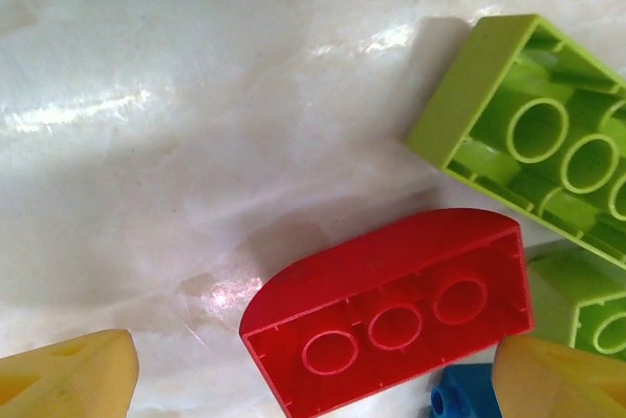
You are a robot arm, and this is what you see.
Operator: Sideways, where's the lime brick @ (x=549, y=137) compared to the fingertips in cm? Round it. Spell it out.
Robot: right by five centimetres
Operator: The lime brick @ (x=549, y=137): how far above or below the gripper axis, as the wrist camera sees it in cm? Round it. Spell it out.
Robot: up by five centimetres
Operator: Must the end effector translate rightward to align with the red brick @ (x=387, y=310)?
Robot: yes
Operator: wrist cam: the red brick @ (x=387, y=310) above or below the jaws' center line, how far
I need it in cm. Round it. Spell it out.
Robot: up by one centimetre
